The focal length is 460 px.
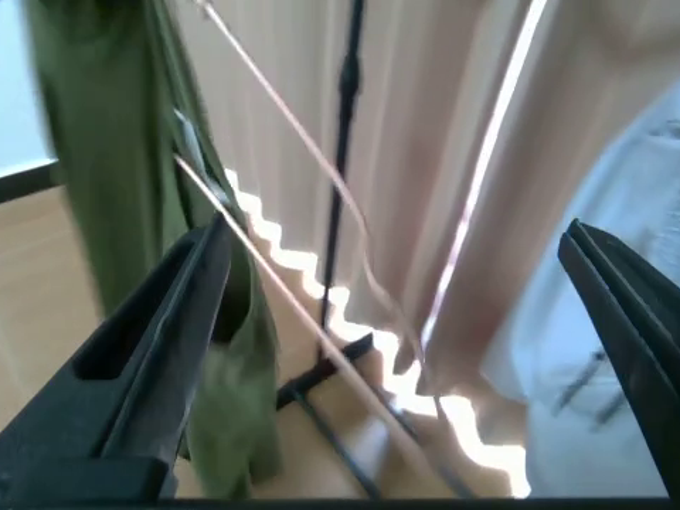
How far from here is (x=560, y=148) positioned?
2.138ft

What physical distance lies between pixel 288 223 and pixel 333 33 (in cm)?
57.8

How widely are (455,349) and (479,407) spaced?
176 millimetres

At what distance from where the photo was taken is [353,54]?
0.823 metres

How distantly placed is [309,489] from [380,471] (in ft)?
0.533

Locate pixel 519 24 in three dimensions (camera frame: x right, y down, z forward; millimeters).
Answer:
(235, -301, 592)

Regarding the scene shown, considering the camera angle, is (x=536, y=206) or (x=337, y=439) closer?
(x=536, y=206)

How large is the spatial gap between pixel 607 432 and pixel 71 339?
4.438 feet

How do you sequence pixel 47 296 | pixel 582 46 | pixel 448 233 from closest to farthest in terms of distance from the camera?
pixel 582 46 → pixel 448 233 → pixel 47 296

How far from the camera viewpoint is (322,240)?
1227 millimetres

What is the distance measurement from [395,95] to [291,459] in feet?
2.691

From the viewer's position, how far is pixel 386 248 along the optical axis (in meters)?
1.076

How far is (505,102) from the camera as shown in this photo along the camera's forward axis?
654mm

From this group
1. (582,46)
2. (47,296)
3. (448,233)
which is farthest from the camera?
(47,296)

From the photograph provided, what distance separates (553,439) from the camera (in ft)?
1.610

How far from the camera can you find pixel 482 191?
2.482ft

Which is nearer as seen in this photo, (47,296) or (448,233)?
(448,233)

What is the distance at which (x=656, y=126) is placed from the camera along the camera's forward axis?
1.545 feet

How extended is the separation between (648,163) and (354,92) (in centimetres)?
54.1

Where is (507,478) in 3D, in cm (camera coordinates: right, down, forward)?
(38.3, 50.8, 102.5)

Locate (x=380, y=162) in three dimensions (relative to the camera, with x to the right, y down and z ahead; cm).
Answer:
(8.3, -18.5, 92.7)

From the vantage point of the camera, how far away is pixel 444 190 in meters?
0.850

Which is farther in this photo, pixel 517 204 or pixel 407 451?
pixel 407 451
